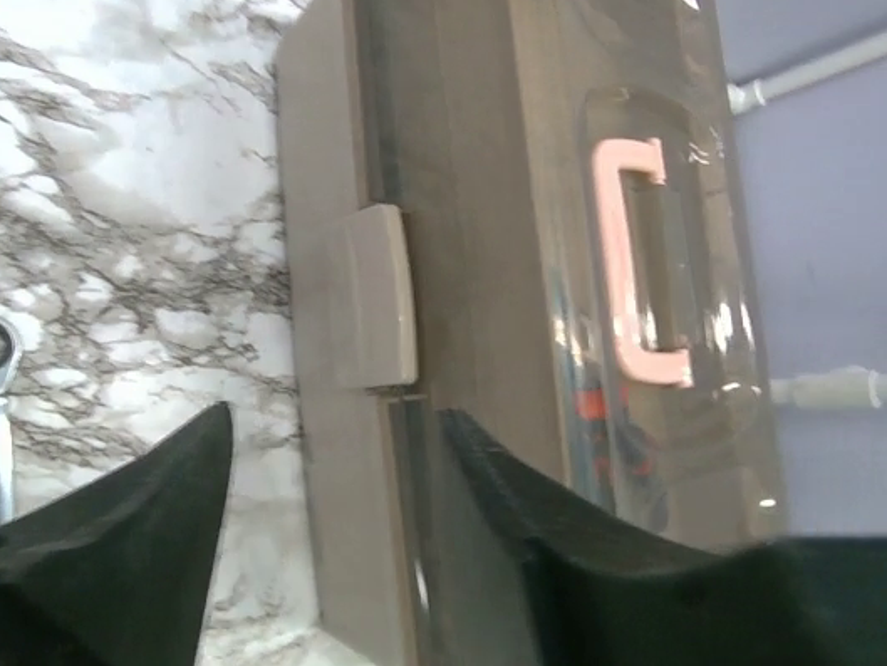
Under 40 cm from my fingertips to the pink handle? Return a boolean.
True

